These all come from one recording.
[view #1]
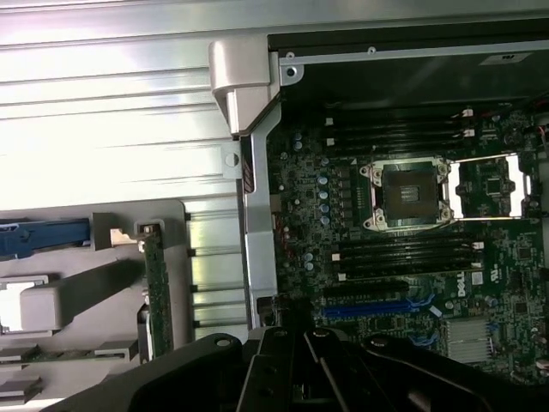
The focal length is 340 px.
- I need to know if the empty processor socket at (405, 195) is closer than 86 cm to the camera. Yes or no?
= Yes.
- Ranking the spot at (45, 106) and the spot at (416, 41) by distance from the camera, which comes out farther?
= spot at (45, 106)
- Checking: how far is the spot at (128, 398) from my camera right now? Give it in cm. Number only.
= 7.5
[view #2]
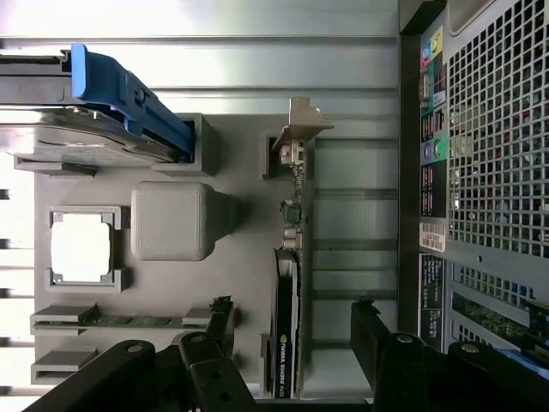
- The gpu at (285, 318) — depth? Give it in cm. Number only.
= 18.6
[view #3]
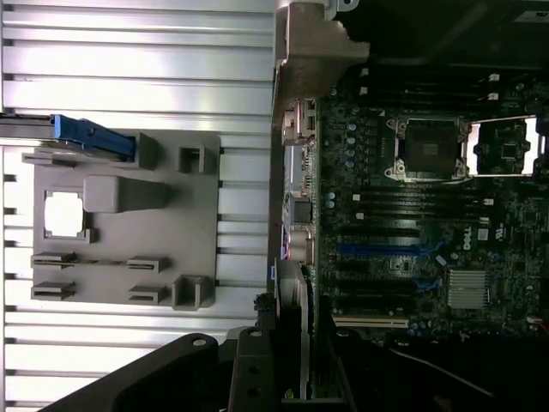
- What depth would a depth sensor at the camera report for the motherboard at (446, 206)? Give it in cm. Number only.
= 38.4
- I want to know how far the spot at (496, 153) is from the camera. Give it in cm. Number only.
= 38.3
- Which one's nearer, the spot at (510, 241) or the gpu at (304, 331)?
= gpu at (304, 331)
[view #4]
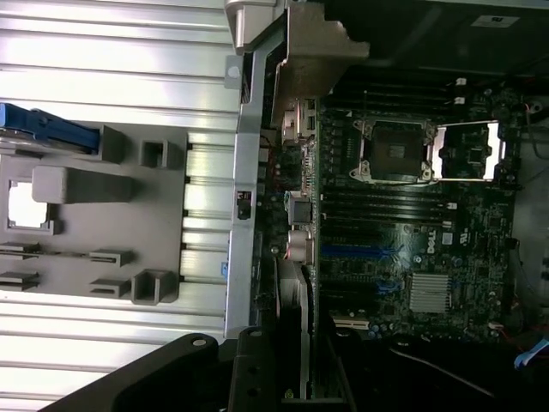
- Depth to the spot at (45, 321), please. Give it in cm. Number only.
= 41.2
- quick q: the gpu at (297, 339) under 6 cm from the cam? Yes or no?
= No.
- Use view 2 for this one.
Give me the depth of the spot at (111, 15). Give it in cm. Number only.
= 26.7
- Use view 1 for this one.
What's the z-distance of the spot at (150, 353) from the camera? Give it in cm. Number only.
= 29.1
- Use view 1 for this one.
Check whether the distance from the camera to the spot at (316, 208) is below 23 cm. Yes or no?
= No.
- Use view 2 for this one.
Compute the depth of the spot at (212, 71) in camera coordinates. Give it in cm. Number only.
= 26.5
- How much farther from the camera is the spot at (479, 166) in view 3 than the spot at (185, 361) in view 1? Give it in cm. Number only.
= 28.3
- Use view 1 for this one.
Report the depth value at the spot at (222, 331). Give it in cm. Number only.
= 37.4
